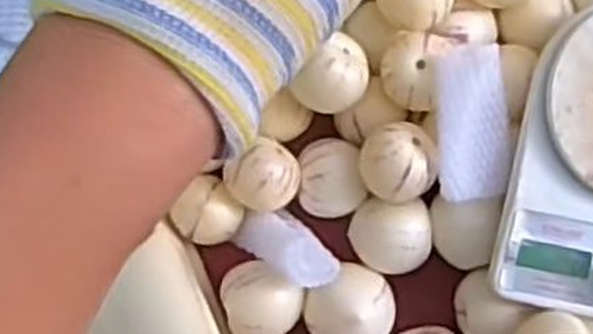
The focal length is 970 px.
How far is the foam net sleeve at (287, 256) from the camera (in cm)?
68.8
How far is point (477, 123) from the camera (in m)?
0.635
